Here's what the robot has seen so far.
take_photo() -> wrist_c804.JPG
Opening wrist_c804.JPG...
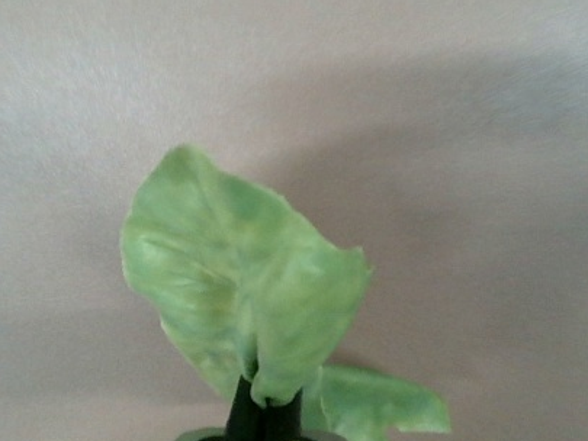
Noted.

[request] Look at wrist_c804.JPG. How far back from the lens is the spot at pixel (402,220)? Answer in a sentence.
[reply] That's 221 millimetres.
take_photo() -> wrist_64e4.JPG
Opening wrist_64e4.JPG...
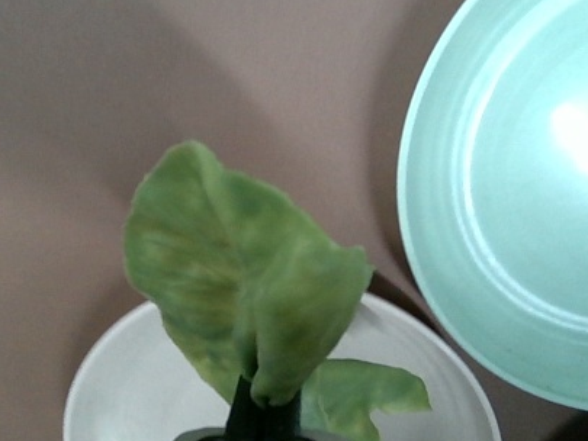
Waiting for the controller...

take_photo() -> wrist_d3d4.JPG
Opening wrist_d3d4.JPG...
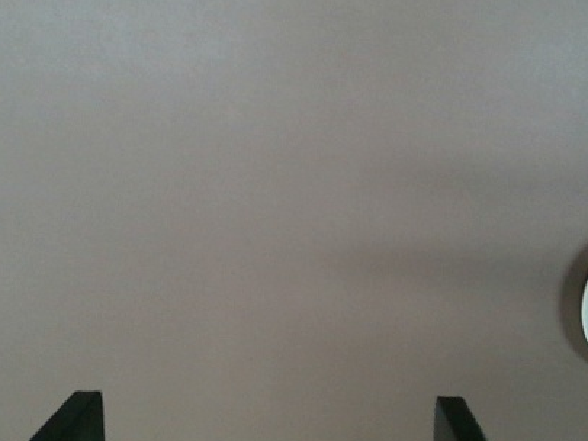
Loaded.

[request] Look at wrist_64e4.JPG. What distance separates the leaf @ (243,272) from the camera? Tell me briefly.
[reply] 142 millimetres, roughly.
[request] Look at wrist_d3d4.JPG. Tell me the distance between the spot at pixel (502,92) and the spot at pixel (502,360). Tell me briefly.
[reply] Roughly 310 millimetres.
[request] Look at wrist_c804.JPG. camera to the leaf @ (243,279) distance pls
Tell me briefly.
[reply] 147 millimetres or so.
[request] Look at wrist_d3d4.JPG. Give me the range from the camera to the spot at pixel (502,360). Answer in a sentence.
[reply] It's 657 millimetres away.
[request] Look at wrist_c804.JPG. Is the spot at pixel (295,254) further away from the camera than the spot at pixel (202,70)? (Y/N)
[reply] N
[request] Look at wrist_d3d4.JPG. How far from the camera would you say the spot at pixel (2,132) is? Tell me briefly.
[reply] About 606 millimetres.
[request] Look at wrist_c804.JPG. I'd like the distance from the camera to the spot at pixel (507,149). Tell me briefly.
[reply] Somewhere near 215 millimetres.
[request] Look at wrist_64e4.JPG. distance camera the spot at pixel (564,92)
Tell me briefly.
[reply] 202 millimetres.
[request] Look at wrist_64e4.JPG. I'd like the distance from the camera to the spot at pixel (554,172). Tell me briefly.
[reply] 212 millimetres.
